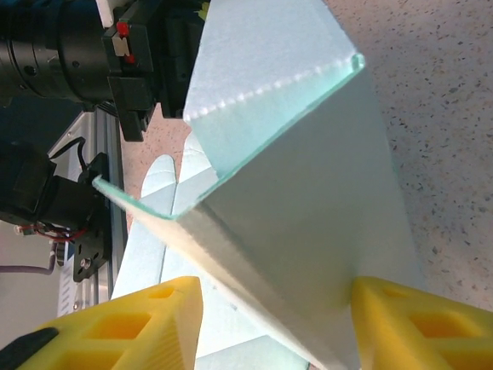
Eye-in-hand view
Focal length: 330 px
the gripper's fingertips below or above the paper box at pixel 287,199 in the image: Below.
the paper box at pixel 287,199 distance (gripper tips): 3.9 centimetres.
